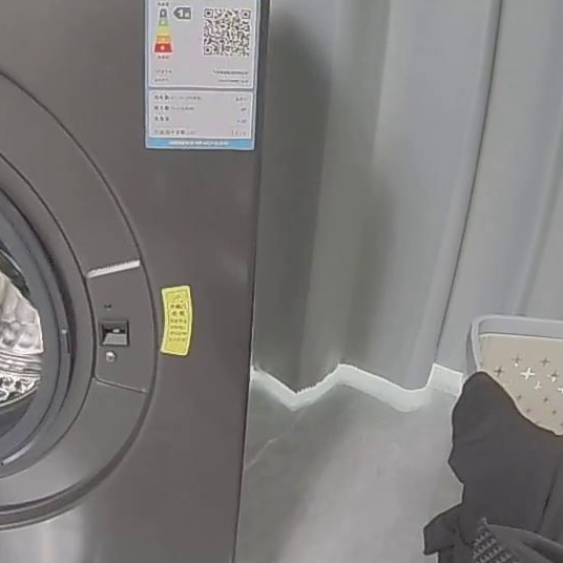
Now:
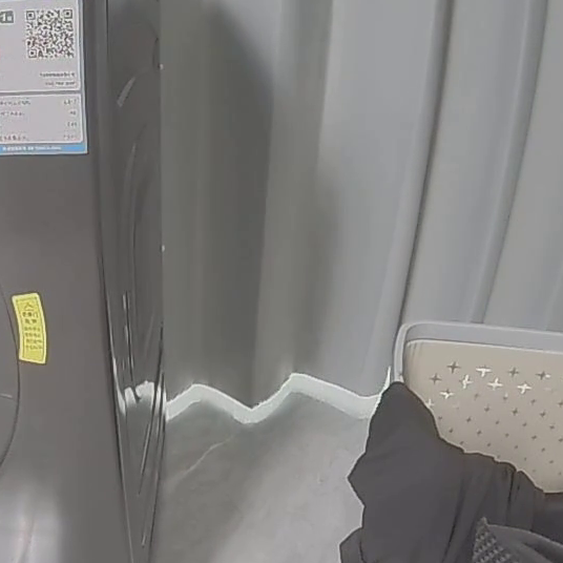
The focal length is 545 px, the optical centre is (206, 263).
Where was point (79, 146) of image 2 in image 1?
[246, 142]
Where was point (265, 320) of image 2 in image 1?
[314, 313]
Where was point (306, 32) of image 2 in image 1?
[368, 35]
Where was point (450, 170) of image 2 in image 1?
[497, 171]
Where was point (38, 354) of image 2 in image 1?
[180, 346]
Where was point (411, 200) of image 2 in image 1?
[464, 199]
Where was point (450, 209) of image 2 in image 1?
[496, 208]
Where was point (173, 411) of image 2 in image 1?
hidden
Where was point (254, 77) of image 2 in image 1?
[319, 78]
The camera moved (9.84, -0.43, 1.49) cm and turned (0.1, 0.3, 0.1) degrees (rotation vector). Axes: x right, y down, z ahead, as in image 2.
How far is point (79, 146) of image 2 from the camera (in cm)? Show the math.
In image 1: (246, 142)
Lens distortion: small
Without the rotation = (246, 142) rotated by (-0.1, -0.3, -0.1) degrees = (243, 143)
Shift in x = 243 - 79 = 164 px
Pixels from centre = 243 - 206 = 37 px
Depth = (focal length * move right - pixels from centre * move ahead) / shift = (545 * 9.84 - 37 * 1.49) / 164 = (5362.8 - 55.13) / 164 = 5307.67 / 164 = 32.4 cm
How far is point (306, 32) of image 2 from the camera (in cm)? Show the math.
In image 1: (368, 35)
Lens distortion: too large to triangulate
Depth ≈ 79.5 cm
